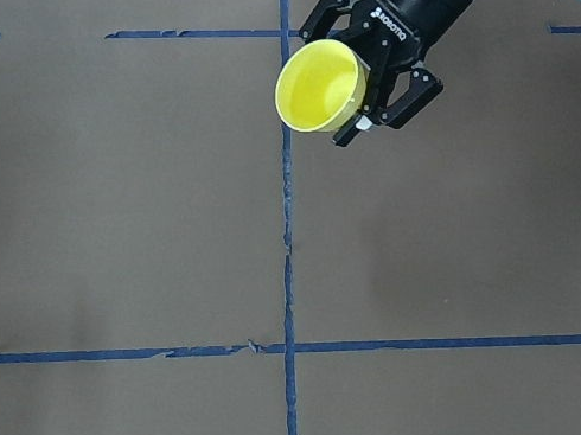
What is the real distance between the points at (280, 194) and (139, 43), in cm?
26.5
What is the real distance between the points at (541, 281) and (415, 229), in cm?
14.6
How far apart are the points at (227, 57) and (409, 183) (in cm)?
26.9
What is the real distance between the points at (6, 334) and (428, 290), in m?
0.434
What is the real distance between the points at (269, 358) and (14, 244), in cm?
30.0
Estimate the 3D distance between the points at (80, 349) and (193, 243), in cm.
15.9
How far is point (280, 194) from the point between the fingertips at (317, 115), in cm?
17.8
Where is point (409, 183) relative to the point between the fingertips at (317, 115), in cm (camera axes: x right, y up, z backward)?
9.8, -4.8, -17.1
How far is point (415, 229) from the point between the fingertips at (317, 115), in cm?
20.3
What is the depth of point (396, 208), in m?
0.907
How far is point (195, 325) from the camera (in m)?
0.842
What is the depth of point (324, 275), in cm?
86.9
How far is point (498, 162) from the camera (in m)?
0.934
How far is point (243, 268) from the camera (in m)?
0.869
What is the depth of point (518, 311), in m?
0.861
